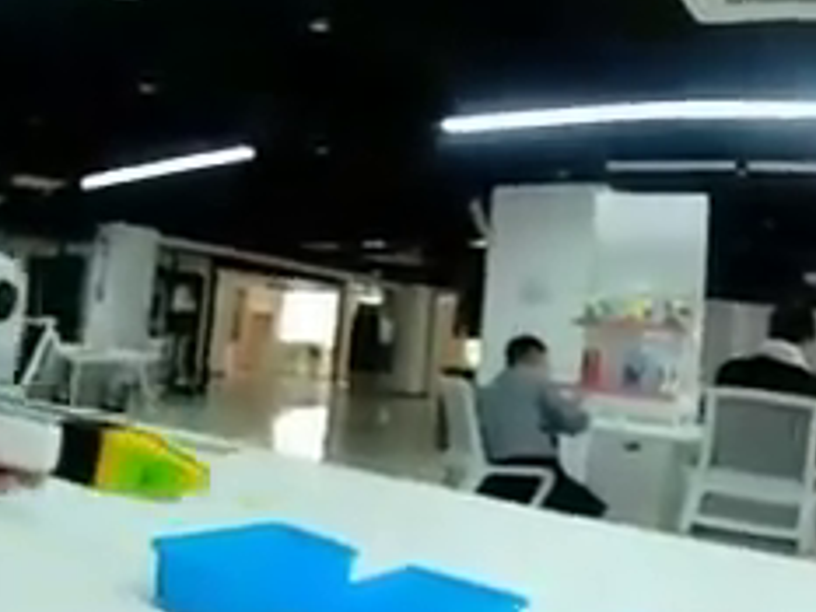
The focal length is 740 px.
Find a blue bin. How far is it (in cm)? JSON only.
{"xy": [250, 575], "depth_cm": 61.6}
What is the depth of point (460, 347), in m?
4.615
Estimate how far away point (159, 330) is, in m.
4.901
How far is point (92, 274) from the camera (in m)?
5.094
